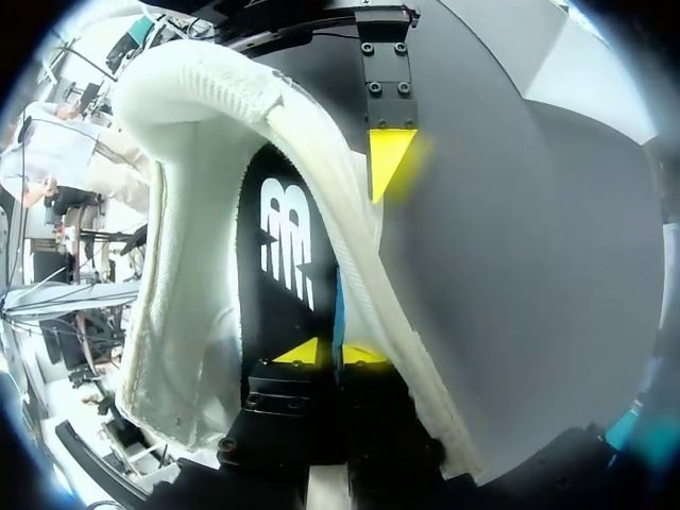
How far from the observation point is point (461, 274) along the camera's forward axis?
0.108 m

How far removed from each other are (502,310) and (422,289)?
0.053 metres

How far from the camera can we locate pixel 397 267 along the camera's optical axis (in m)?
0.117

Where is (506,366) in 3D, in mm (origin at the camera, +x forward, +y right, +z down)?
(97, 109, 68)

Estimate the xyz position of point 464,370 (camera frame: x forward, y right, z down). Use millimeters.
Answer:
(106, 80, 68)

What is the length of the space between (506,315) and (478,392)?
5.4cm

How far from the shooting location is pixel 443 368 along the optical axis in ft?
0.361

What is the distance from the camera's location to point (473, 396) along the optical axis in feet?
0.337

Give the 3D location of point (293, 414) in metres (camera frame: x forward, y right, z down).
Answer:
(0.062, -0.013, 0.053)

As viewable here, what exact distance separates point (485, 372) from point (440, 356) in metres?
0.035

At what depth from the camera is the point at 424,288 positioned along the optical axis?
0.114 meters

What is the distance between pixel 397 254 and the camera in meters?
0.117

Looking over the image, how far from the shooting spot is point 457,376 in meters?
0.107

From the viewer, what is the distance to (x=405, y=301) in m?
0.117

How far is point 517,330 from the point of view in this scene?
96mm
